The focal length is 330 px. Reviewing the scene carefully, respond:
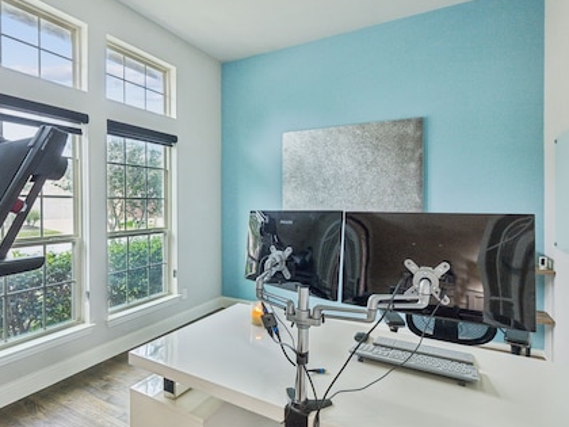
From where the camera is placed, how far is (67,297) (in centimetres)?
250

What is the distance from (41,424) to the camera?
191 cm

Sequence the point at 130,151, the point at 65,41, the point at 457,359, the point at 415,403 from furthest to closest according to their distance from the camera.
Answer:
the point at 130,151 > the point at 65,41 > the point at 457,359 > the point at 415,403

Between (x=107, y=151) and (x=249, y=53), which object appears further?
(x=249, y=53)

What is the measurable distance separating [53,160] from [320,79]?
9.62 feet

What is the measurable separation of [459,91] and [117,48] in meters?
3.09

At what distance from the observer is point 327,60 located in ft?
11.6

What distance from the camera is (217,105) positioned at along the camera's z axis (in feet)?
13.3

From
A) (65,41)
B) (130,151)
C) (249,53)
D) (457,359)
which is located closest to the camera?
(457,359)

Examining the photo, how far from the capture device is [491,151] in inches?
118

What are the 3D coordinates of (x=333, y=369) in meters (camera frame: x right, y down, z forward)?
(0.17, 0.55, 1.22)

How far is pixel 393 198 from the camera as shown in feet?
10.7

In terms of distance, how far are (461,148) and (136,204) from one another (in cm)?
302

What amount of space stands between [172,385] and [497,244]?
1.26 meters

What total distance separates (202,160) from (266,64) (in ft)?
4.42

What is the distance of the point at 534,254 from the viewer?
3.61 ft

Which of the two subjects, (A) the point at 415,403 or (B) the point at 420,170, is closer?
(A) the point at 415,403

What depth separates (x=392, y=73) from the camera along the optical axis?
10.8ft

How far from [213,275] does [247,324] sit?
8.36 ft

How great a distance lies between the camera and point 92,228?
8.44 ft

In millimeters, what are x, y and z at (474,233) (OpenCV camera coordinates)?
(602, 62, 1138)

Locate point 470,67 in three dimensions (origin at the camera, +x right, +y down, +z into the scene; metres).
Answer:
(1.60, -1.28, 3.04)

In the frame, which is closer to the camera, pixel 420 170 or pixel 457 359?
pixel 457 359
